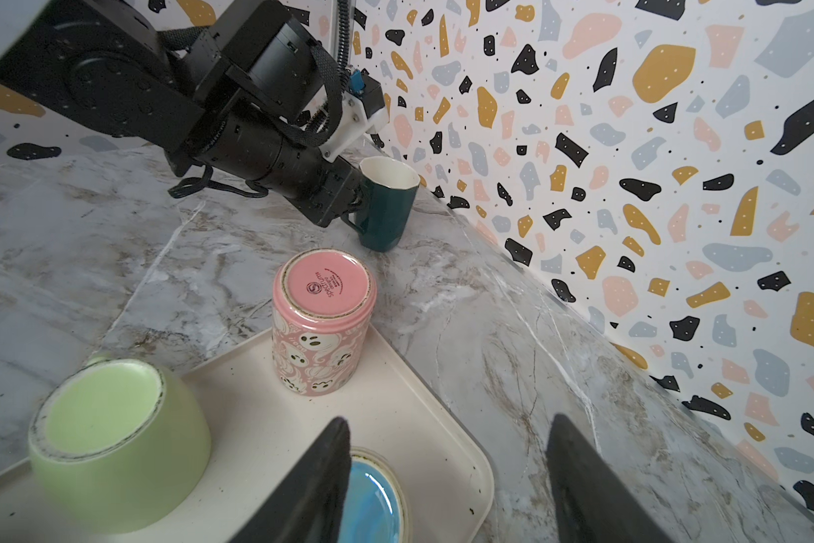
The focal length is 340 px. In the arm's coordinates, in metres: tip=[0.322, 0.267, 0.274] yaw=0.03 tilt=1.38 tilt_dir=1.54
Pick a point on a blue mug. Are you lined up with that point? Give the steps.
Blue mug: at (372, 494)
Where the gripper would land, going straight down: below the image
Error right in the image ≈ -0.003 m
Error up in the image ≈ 0.027 m
Image right, in the arm's axes = (cos(yaw), sin(yaw)) = (cos(0.03), sin(0.03)) = (1.000, 0.030)
Image up, in the arm's axes = (-sin(yaw), cos(yaw)) = (-0.030, 1.000)
Move = error right * image right + error up * image up = -0.003 * (1.000, 0.030) + 0.027 * (-0.030, 1.000) = (-0.004, 0.027) m
New position = tip + move = (0.322, 0.267) + (-0.004, 0.027) = (0.318, 0.294) m
Distance to move = sqrt((-0.004)^2 + 0.027^2) = 0.027 m
Lined up (within 0.02 m)? 0.027 >= 0.02, so no
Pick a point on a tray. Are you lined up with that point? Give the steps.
Tray: at (435, 412)
Where the gripper would land, going straight down: below the image
Error right in the image ≈ 0.062 m
Error up in the image ≈ 0.134 m
Image right, in the arm's axes = (cos(yaw), sin(yaw)) = (cos(0.03), sin(0.03)) = (1.000, 0.030)
Image up, in the arm's axes = (-sin(yaw), cos(yaw)) = (-0.030, 1.000)
Move = error right * image right + error up * image up = 0.062 * (1.000, 0.030) + 0.134 * (-0.030, 1.000) = (0.058, 0.136) m
New position = tip + move = (0.322, 0.267) + (0.058, 0.136) = (0.380, 0.403) m
Distance to move = sqrt(0.058^2 + 0.136^2) = 0.148 m
Lined up (within 0.02 m)? 0.148 >= 0.02, so no
